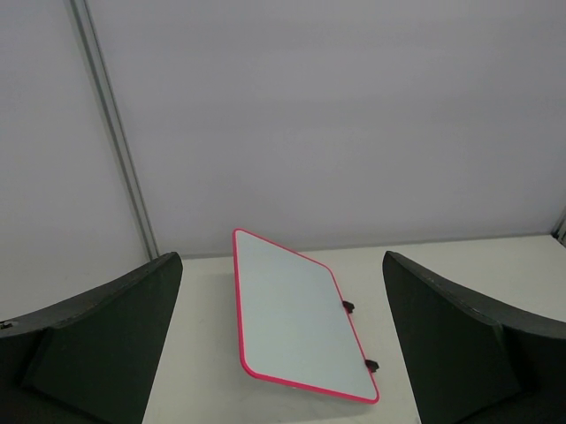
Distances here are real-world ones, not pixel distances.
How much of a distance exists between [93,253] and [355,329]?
1.796 ft

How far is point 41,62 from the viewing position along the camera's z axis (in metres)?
0.509

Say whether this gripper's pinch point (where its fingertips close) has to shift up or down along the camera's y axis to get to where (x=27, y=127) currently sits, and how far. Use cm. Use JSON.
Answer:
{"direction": "up", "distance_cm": 14.1}

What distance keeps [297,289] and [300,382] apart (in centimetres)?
21.8

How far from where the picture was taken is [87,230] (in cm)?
62.1

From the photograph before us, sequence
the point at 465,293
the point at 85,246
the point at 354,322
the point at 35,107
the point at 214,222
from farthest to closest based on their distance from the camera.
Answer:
the point at 214,222, the point at 354,322, the point at 85,246, the point at 35,107, the point at 465,293

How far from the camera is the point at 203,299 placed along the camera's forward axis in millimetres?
831

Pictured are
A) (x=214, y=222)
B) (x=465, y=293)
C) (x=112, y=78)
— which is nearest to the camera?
(x=465, y=293)

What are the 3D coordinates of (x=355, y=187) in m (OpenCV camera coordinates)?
(0.182, -0.077, 0.900)

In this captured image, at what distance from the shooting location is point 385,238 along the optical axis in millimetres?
1011

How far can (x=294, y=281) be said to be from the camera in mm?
731

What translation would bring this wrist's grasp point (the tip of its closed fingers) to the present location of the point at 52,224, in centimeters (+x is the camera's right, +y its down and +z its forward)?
(-34.9, -0.6, 36.7)

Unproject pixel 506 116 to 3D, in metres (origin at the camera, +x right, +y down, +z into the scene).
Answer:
(0.526, -0.242, 0.817)

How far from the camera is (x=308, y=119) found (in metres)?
0.777

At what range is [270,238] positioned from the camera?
971 mm

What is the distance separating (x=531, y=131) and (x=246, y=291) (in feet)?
2.608

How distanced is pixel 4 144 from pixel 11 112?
4.7cm

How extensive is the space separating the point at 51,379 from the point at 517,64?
0.948 m

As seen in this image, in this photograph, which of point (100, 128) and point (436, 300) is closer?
point (436, 300)

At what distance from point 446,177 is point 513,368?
3.057ft

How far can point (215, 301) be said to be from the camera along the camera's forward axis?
825 millimetres

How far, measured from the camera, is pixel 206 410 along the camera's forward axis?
620 millimetres

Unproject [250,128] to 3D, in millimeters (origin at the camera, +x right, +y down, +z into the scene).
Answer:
(-78, -200, 778)

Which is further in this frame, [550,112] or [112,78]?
[550,112]

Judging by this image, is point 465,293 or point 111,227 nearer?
point 465,293

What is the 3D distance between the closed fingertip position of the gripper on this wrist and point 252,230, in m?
0.808

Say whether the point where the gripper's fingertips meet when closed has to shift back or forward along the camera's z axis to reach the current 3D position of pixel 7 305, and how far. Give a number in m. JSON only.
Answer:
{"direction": "forward", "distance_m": 0.268}
